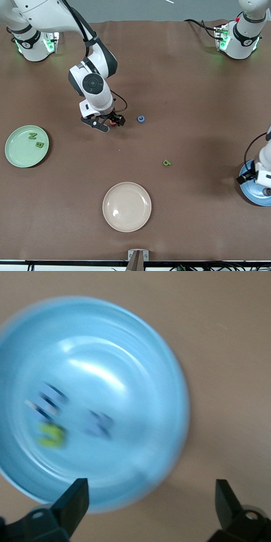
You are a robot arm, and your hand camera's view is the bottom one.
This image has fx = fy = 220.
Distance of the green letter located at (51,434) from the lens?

Around 22.2 cm.

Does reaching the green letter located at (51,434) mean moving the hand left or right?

Left.

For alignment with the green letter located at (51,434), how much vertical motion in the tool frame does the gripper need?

3.0 cm up.

